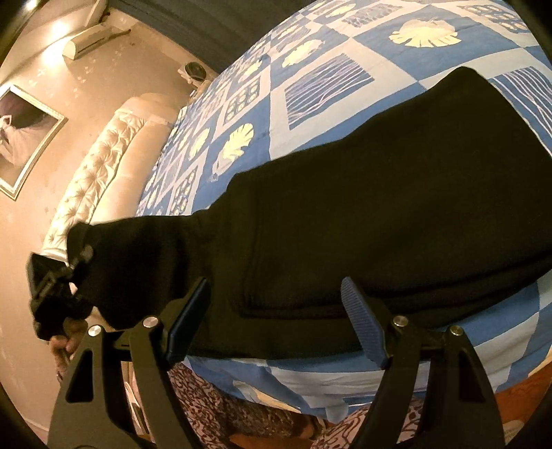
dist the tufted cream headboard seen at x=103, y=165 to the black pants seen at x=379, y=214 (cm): 159.9
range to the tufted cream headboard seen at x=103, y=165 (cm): 105.3
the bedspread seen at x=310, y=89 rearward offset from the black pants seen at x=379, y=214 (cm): 16.3
